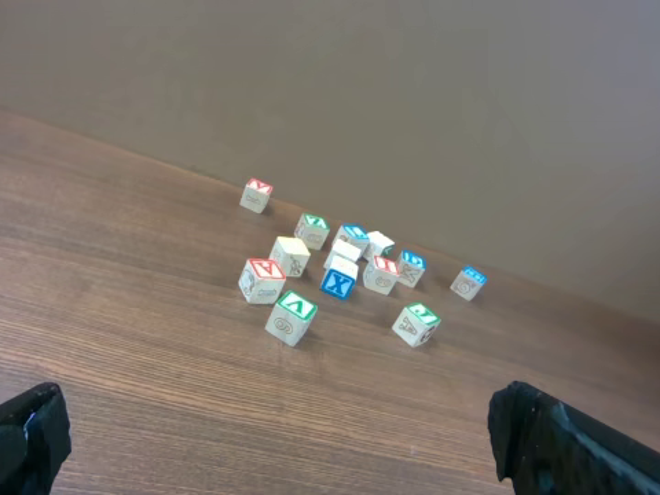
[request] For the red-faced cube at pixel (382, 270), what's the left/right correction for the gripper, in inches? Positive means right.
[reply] +4.2
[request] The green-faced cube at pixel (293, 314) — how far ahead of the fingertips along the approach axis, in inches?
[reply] 9.4
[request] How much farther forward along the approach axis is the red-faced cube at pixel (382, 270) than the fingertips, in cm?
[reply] 36.8
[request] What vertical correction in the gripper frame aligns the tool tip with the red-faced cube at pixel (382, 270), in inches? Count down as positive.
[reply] +6.7
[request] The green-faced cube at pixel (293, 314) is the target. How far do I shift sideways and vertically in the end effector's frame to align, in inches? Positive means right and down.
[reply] +0.2, +5.5
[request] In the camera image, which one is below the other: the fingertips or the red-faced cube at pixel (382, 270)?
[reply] the fingertips
